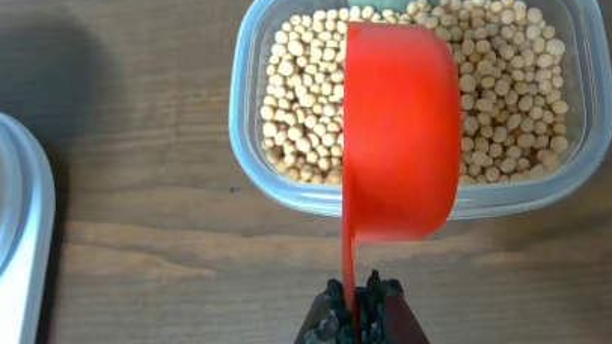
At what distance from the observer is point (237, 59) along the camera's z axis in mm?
226

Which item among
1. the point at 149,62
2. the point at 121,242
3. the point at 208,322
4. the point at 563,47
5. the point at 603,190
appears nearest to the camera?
the point at 563,47

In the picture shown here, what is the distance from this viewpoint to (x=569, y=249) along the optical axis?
0.24 metres

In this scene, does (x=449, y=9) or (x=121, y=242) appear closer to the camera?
(x=449, y=9)

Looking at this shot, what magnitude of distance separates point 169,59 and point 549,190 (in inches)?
9.69

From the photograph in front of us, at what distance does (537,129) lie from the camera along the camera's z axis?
0.21 metres

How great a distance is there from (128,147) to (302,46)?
0.14 meters

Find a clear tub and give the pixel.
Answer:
(599,98)

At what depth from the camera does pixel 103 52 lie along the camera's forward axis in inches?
13.39

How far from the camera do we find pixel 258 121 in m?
0.22

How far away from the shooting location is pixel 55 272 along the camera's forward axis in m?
0.30

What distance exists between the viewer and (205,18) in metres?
0.33

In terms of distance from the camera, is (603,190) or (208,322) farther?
(208,322)

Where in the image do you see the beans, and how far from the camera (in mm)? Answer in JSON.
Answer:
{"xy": [516, 83], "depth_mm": 213}

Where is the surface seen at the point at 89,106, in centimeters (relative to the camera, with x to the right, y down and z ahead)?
(-14.1, -4.3, 33.0)

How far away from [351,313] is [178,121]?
0.808 ft

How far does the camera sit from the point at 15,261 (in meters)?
0.28

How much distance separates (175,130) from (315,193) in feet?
0.47

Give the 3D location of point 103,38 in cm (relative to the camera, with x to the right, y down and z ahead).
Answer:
(-13.8, -9.2, 34.3)
